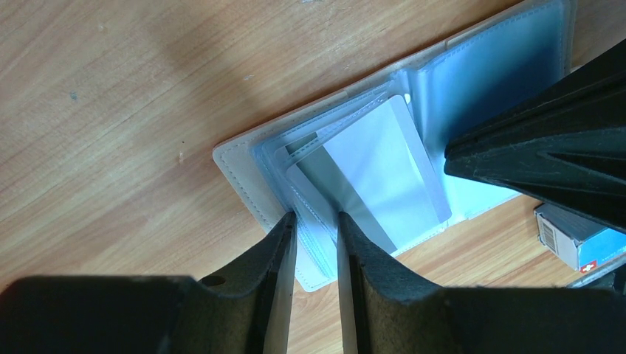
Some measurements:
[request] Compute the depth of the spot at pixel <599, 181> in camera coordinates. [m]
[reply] Depth: 0.117 meters.
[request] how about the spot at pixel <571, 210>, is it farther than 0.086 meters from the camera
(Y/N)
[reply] Y
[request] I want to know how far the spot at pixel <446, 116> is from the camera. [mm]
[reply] That's 139 millimeters.
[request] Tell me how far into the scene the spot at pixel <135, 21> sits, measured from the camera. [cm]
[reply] That's 9.7 centimeters.
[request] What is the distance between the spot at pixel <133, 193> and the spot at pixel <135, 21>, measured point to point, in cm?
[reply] Roughly 6.5 centimeters.
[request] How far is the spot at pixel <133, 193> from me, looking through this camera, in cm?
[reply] Roughly 12.7 centimeters from the viewpoint.
